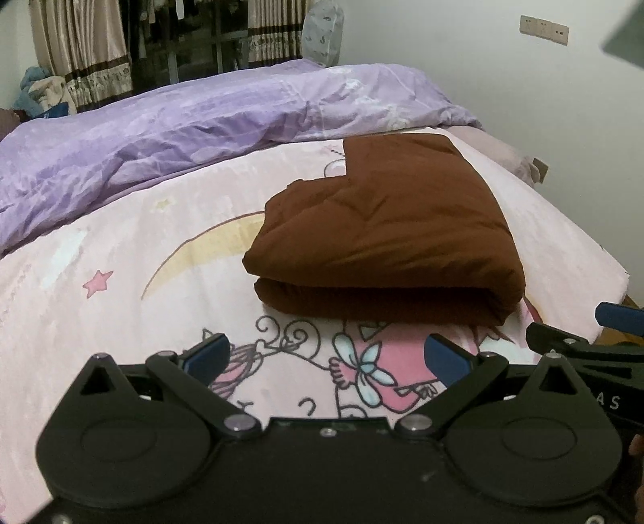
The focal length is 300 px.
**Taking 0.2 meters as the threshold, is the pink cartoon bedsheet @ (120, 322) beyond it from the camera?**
Yes

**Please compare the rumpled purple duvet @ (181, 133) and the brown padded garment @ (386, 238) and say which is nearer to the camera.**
The brown padded garment

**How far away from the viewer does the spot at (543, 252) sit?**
Approx. 0.376 meters

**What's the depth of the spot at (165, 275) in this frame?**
Approx. 0.330 meters

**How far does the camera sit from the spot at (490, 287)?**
Approx. 0.247 meters

